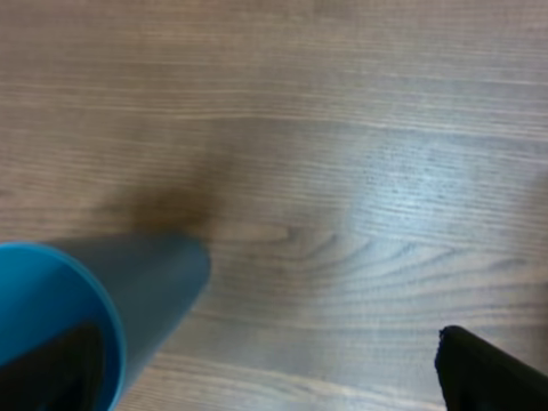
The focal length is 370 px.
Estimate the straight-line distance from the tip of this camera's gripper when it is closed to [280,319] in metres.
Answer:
0.22

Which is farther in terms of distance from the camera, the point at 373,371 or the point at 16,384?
the point at 373,371

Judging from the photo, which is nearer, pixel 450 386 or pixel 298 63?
pixel 450 386

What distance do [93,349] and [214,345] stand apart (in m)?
0.24

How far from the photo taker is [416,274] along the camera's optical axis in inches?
11.58

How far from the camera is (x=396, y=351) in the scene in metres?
0.30

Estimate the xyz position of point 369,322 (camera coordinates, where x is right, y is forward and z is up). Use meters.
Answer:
(0.077, 0.300, -0.095)

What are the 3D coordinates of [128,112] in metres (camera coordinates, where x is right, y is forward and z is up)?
(-0.124, 0.316, 0.079)

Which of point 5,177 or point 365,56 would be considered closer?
point 365,56

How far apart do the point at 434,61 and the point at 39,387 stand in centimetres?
31.2

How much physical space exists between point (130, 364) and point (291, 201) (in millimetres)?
181

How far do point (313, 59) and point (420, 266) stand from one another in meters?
0.19

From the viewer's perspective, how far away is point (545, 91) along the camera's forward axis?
0.913ft

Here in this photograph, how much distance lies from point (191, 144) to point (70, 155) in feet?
0.36

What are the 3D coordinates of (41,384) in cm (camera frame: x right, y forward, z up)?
(-4.4, 7.0, -3.4)

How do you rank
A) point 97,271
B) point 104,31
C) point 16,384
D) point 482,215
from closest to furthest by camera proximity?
point 16,384 → point 97,271 → point 482,215 → point 104,31

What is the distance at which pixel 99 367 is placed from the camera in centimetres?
9.3

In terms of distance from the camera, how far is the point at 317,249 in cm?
30.2

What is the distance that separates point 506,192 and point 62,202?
1.210 feet

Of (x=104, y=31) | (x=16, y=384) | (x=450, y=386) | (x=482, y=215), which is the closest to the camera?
(x=16, y=384)

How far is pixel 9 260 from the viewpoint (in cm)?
17.6

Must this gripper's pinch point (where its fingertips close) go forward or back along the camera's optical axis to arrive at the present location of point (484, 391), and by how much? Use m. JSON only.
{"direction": "back", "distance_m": 0.020}

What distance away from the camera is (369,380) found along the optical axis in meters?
0.30

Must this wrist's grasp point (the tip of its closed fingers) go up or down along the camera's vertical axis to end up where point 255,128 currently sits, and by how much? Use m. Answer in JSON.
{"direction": "up", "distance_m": 0.097}

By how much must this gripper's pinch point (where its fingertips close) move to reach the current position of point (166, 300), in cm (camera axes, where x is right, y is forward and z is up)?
(-5.8, 10.8, -1.8)

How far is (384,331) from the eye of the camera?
29.9 centimetres

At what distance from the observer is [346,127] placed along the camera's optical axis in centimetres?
29.6
